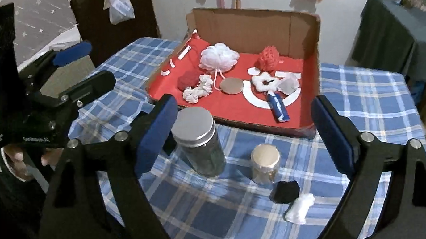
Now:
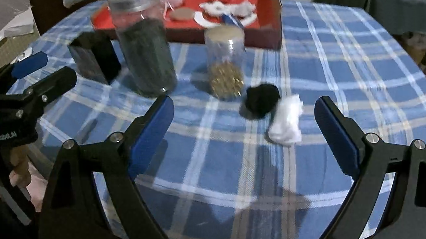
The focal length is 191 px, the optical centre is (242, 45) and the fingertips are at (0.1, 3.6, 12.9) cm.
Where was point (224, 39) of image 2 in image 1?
[265, 164]
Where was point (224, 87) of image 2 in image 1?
[262, 180]
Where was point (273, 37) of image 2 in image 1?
[308, 133]
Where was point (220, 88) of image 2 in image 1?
[259, 178]
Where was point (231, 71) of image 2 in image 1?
[270, 173]
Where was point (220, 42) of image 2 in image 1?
[262, 166]
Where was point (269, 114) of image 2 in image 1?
[289, 204]
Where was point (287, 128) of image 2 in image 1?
[297, 218]
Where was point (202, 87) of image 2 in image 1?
[245, 173]
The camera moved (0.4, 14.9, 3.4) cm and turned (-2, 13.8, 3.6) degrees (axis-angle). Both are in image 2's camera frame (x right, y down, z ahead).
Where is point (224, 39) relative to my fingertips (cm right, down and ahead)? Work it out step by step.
Match in image 1: (265, 164)
Lens distortion: too large to triangulate
Depth by eye ~ 18.2 cm
Right of the camera = (x - centre x) * depth / focal length = (224 - 242) * 18.2 / 191 = -1.7 cm
Down from the camera = (y - centre y) * depth / focal length = (39 - 45) * 18.2 / 191 = -0.6 cm
From the fingertips = (right, down, depth) - fingertips = (-1.7, -0.6, 18.2) - (0.1, 3.6, 12.9) = (-1.8, -4.2, 5.3) cm
Would the fingertips close on that exact spot? no
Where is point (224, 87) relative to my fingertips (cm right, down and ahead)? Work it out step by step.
Match in image 1: (262, 180)
Lens distortion: too large to triangulate
Depth by eye ~ 20.9 cm
Right of the camera = (x - centre x) * depth / focal length = (224 - 242) * 20.9 / 191 = -2.0 cm
Down from the camera = (y - centre y) * depth / focal length = (87 - 45) * 20.9 / 191 = 4.6 cm
From the fingertips = (right, down, depth) - fingertips = (-2.0, 4.6, 20.9) - (0.1, 3.6, 12.9) = (-2.1, 1.0, 8.0) cm
Would the fingertips close on that exact spot? no
